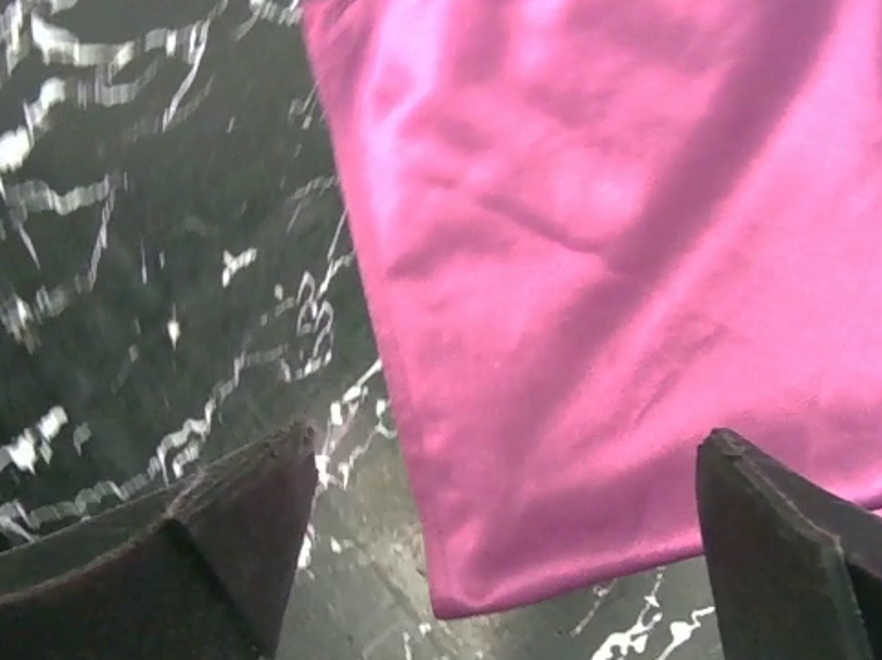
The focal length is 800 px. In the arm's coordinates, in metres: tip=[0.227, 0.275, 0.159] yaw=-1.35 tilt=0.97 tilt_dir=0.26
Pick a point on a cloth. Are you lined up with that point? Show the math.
Cloth: at (692, 185)
Spot straight below the gripper: (537, 436)
Error right in the image ≈ 0.057 m
Error up in the image ≈ 0.092 m
Image right, in the arm's axes = (cos(yaw), sin(yaw)) = (cos(-1.35), sin(-1.35)) = (0.219, -0.976)
Image up, in the arm's axes = (-sin(yaw), cos(yaw)) = (0.976, 0.219)
Move = error right × image right + error up × image up = 0.057 × (0.219, -0.976) + 0.092 × (0.976, 0.219) = (0.102, -0.035) m
Target = tip + move = (0.227, 0.275) + (0.102, -0.035) = (0.329, 0.240) m
Distance to move = √(0.102² + (-0.035)²) = 0.108 m
Lined up (within 0.02 m)? 0.108 ≥ 0.02, so no
